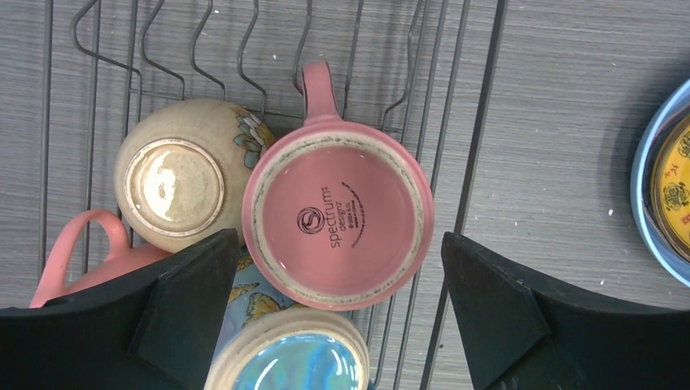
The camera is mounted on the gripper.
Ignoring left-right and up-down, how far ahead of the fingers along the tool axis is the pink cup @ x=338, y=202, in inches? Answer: I'd say 0.6 inches.
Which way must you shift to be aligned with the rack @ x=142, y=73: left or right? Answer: The answer is left.
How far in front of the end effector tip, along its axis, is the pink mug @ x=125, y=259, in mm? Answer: 38 millimeters from the fingertips.
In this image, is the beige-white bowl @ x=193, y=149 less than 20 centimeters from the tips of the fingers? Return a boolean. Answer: True
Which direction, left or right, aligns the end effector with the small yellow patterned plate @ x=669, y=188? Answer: Hmm, right.
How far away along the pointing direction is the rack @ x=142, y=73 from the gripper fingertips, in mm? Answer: Looks like 171 millimeters.
